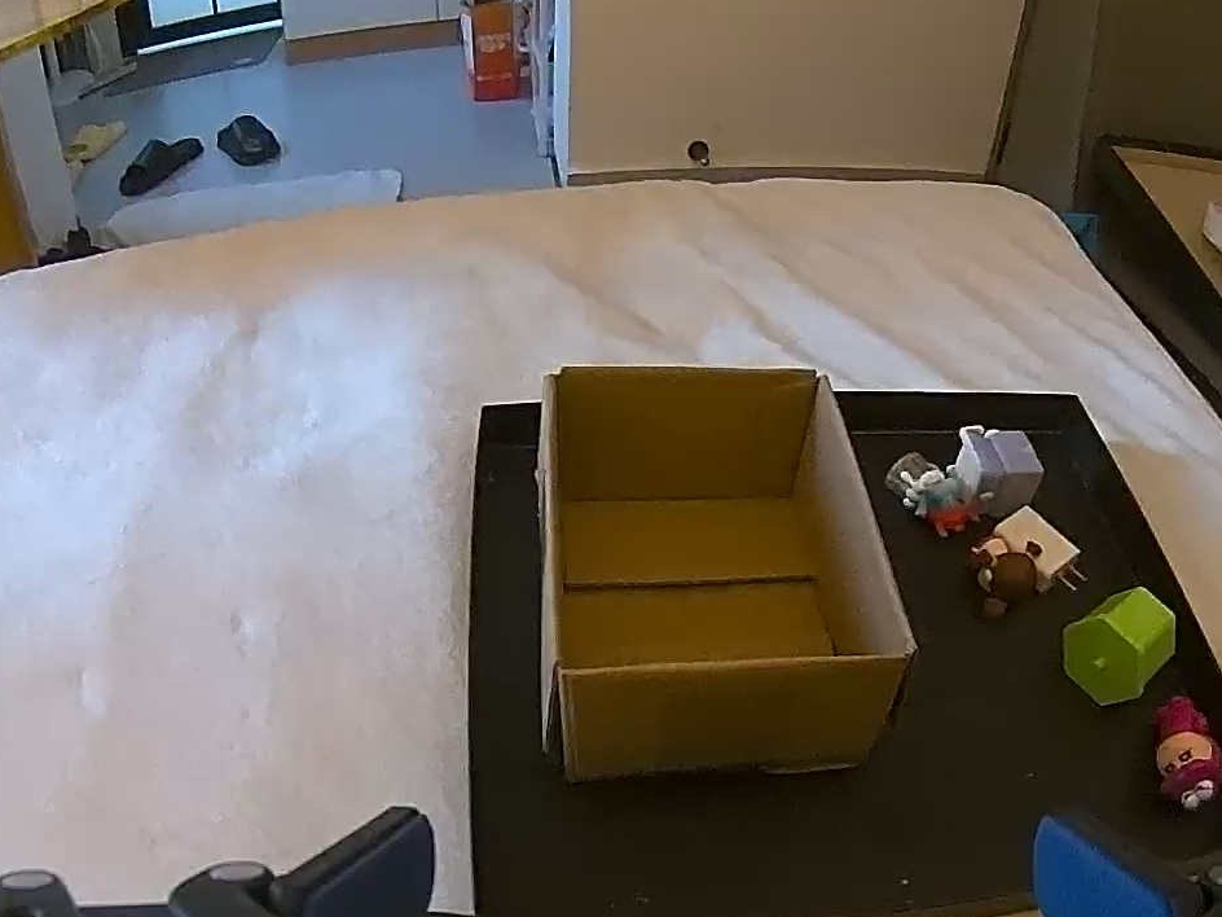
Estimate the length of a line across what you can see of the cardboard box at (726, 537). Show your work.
True size ≈ 20.6 cm
Opposite edges: (726, 370), (728, 767)
Size in the image = √((728 − 726)² + (767 − 370)²) = 397 px
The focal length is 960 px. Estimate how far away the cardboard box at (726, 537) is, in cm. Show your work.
Distance from the camera = focal length × true size / size in the image = 960 × 20.6 / 397 = 49.8 cm
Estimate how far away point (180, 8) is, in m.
2.590
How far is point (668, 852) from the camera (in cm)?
44.4
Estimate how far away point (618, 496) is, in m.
0.546
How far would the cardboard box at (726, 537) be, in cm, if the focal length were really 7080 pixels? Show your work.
Distance from the camera = focal length × true size / size in the image = 7080 × 20.6 / 397 = 367.4 cm
